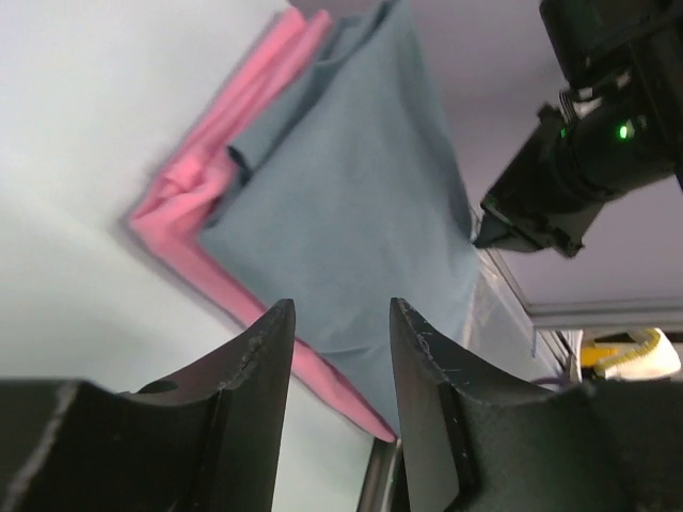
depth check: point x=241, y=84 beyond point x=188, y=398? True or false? true
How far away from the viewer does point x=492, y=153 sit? Point x=492, y=153 sits about 431 millimeters away.
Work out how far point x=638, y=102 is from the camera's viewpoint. 208 millimeters from the camera.
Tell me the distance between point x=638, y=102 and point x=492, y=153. Roughly 225 millimeters in a straight line.
